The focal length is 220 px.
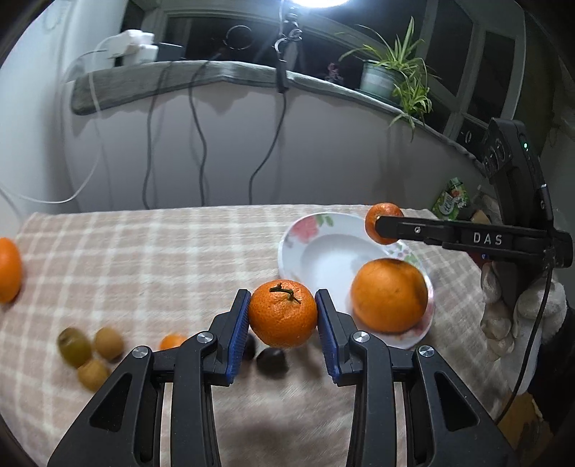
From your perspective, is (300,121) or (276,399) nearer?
(276,399)

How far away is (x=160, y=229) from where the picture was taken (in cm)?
22.9

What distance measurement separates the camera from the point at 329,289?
21.6 cm

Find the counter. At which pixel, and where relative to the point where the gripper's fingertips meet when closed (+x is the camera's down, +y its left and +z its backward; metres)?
[151, 258], offset (-0.014, 0.135, -0.066)

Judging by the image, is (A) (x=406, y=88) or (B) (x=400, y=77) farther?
(B) (x=400, y=77)

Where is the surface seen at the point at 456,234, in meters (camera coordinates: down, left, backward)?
(-0.003, -0.107, -0.105)

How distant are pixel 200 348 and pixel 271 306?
0.131 feet

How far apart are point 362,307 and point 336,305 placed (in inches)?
1.47

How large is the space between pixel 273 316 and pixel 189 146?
40.1 centimetres

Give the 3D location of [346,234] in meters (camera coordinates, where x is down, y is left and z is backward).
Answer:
(-0.005, -0.079, -0.266)

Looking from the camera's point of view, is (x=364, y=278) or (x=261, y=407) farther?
(x=364, y=278)

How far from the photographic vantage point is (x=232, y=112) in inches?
14.29

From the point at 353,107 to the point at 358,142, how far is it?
97mm

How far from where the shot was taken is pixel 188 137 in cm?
36.8

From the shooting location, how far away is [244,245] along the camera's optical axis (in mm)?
244

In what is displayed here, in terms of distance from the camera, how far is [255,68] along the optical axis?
12.18 inches

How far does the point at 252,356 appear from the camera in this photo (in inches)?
5.91

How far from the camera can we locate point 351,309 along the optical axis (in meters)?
0.202
